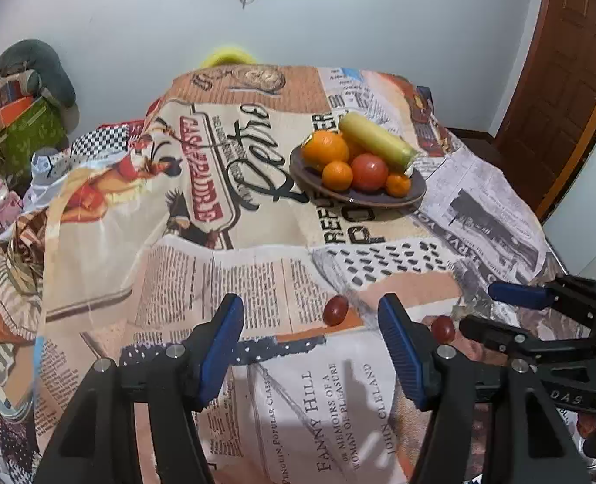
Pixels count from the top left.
> How far does the camera sit from the point at column 295, row 134?
44.1 cm
> How far does the camera sit from the point at column 490, row 219?
32.8 cm
> How far does the camera sit from the point at column 246, row 58?
105.7 cm
